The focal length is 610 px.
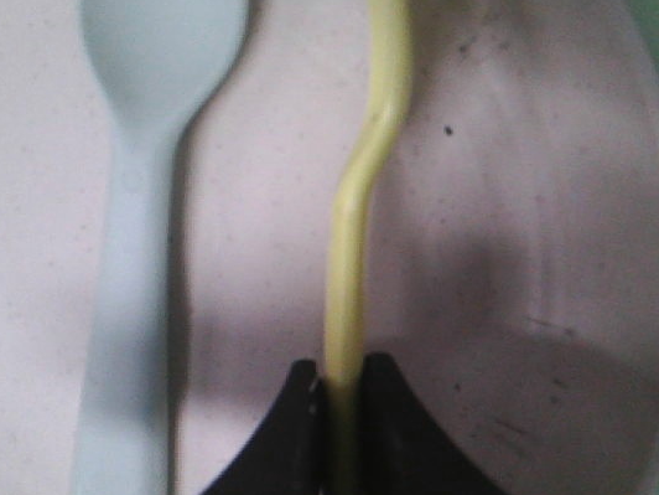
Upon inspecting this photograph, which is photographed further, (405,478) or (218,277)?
(218,277)

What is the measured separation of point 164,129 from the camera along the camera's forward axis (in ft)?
0.38

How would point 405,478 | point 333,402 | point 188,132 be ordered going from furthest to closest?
point 188,132, point 333,402, point 405,478

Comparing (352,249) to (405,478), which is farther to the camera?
(352,249)

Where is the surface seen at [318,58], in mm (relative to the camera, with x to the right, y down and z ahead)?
(-2, -36, 115)

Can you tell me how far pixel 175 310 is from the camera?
126 mm

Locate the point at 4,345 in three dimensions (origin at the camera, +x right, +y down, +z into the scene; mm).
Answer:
(-70, 21, 134)

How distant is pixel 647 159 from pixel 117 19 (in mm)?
100

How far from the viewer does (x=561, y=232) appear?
4.48 inches

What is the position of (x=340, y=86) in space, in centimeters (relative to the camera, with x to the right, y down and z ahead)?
(0.2, -3.1, 11.6)

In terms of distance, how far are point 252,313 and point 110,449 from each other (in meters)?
0.04

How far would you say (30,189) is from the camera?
0.417 feet

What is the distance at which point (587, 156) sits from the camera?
0.11 meters

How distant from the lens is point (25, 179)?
127 millimetres

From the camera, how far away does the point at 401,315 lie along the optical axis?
12.4 centimetres

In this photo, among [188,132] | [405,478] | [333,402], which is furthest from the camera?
[188,132]

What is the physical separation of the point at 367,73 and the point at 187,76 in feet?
0.11

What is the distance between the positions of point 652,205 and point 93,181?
108mm

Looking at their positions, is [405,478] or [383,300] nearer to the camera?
[405,478]

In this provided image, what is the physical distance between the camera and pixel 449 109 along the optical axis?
11.5 centimetres

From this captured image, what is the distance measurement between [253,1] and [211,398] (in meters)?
0.08

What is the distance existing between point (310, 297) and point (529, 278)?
43 mm

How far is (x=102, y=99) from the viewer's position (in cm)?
12.1
